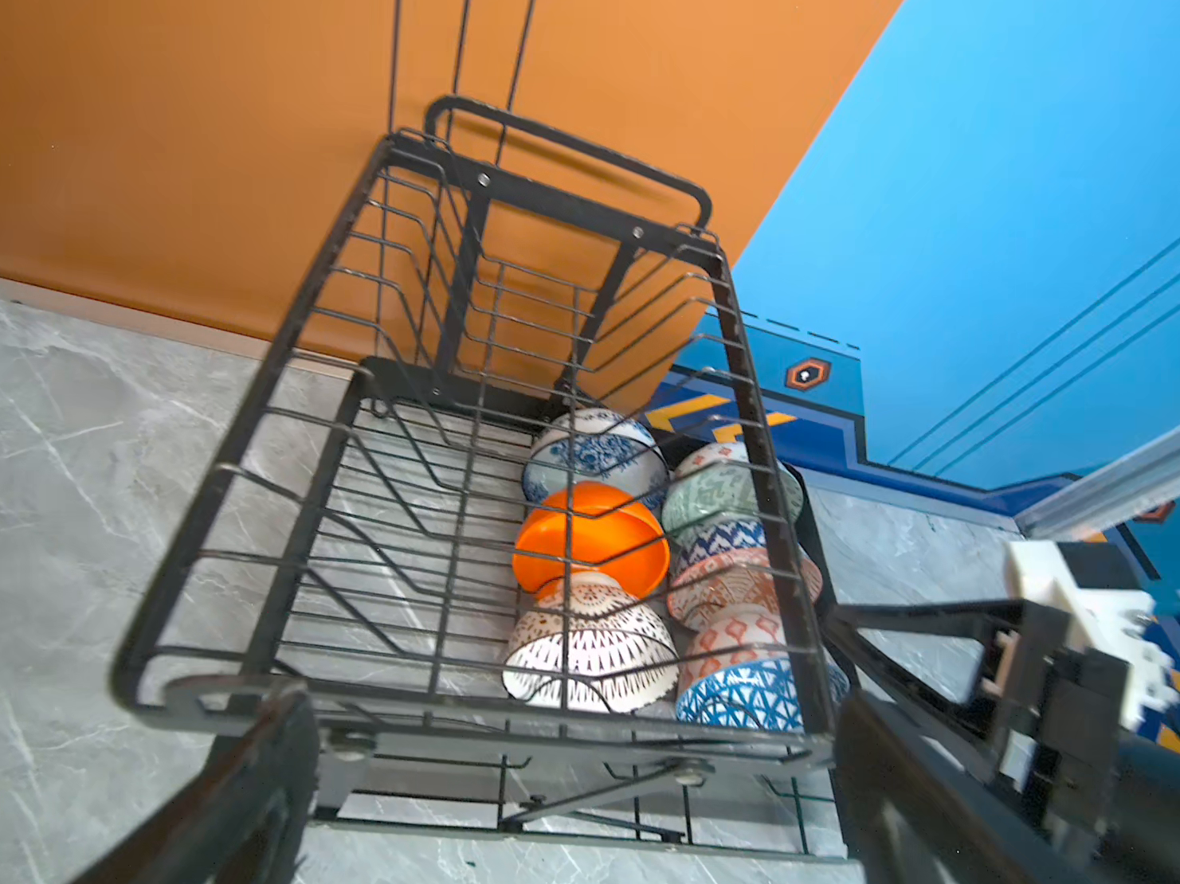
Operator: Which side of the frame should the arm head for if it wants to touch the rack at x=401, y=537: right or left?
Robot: left
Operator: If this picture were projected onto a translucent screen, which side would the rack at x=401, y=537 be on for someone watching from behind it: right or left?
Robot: right
